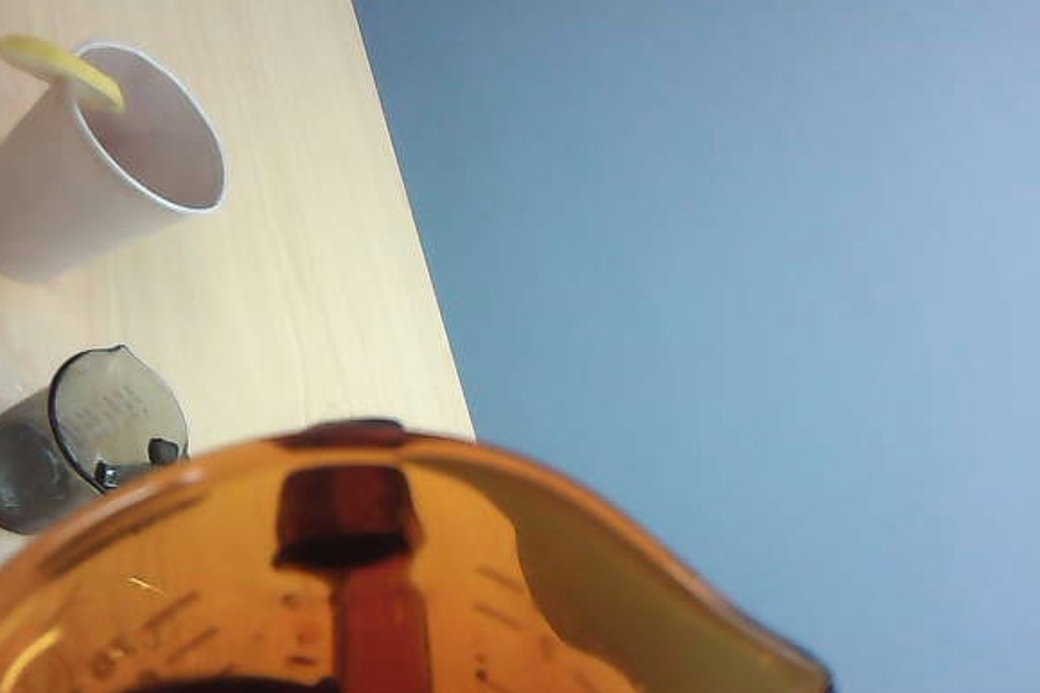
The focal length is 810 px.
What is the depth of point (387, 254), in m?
0.680
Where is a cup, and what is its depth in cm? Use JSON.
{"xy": [83, 180], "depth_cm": 30.8}
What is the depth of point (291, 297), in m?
0.538
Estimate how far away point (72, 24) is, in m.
0.452
